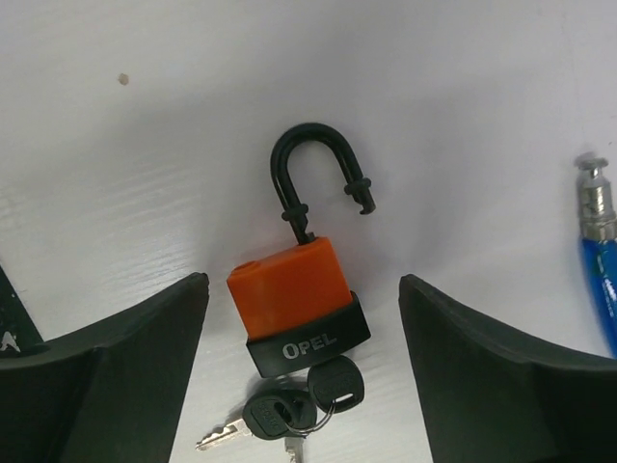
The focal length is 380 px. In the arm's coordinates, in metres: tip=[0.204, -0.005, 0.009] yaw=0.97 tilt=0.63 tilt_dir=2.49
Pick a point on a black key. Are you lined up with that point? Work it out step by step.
Black key: at (335, 380)
Where the gripper would land if it went straight down: (301, 283)
Gap right in the picture ≈ 0.014 m
Gap up in the picture ≈ -0.038 m
Picture right, in the arm's axes = (cos(yaw), sin(yaw)) = (cos(0.97), sin(0.97)) = (0.565, 0.825)
Picture up, in the arm's axes = (-sin(yaw), cos(yaw)) = (-0.825, 0.565)
Move = gap right × picture right + gap up × picture up = 0.014 × (0.565, 0.825) + (-0.038) × (-0.825, 0.565) = (0.039, -0.010) m
Goal = tip + move = (0.204, -0.005) + (0.039, -0.010) = (0.243, -0.015) m
Length of the move = √(0.039² + (-0.010)²) = 0.040 m
Lined up (within 0.02 m)? 0.040 ≥ 0.02, so no
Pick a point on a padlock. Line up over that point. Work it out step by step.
Padlock: at (301, 313)
Where the gripper would land if it went straight down: (301, 283)
Gap right in the picture ≈ 0.000 m
Gap up in the picture ≈ -0.006 m
Picture right, in the arm's axes = (cos(yaw), sin(yaw)) = (cos(0.97), sin(0.97)) = (0.565, 0.825)
Picture up, in the arm's axes = (-sin(yaw), cos(yaw)) = (-0.825, 0.565)
Move = gap right × picture right + gap up × picture up = 0.000 × (0.565, 0.825) + (-0.006) × (-0.825, 0.565) = (0.005, -0.003) m
Goal = tip + move = (0.204, -0.005) + (0.005, -0.003) = (0.209, -0.008) m
Length of the move = √(0.005² + (-0.003)²) = 0.006 m
Lined up before the move (within 0.02 m)? 0.006 < 0.02, so yes
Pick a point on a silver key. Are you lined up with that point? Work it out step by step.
Silver key: at (236, 428)
Where the gripper would land if it went straight down: (301, 283)
Gap right in the picture ≈ -0.029 m
Gap up in the picture ≈ -0.073 m
Picture right, in the arm's axes = (cos(yaw), sin(yaw)) = (cos(0.97), sin(0.97)) = (0.565, 0.825)
Picture up, in the arm's axes = (-sin(yaw), cos(yaw)) = (-0.825, 0.565)
Move = gap right × picture right + gap up × picture up = -0.029 × (0.565, 0.825) + (-0.073) × (-0.825, 0.565) = (0.044, -0.065) m
Goal = tip + move = (0.204, -0.005) + (0.044, -0.065) = (0.248, -0.070) m
Length of the move = √(0.044² + (-0.065)²) = 0.078 m
Lined up (within 0.02 m)? 0.078 ≥ 0.02, so no
